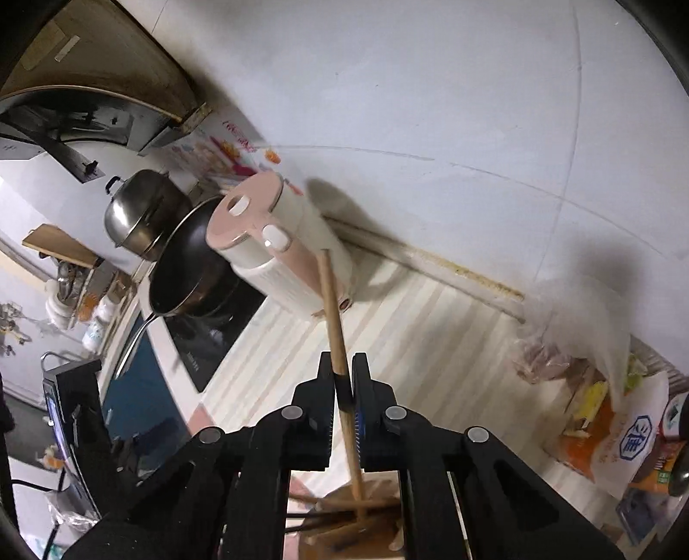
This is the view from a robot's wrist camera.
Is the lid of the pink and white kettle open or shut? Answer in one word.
Shut
Of the two, pixel (185, 126) and the black wok at pixel (185, 259), which is closest to the camera?
pixel (185, 126)
Would you say the pink-and-white electric kettle at pixel (280, 250) is behind pixel (470, 277), depth-wise, from the camera's view? Yes or no?
no
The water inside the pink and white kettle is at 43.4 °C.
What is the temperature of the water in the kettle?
The water in the kettle is at 43.4 °C.
How distant is the black wok at pixel (185, 259) from the pink-and-white electric kettle at pixel (280, 250), in cm? A rough figure will do. Digits only.
52
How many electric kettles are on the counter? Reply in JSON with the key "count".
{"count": 1}
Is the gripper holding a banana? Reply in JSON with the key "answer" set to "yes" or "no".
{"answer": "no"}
What's farther from the viewpoint: pixel (383, 277) or pixel (479, 112)?
pixel (383, 277)
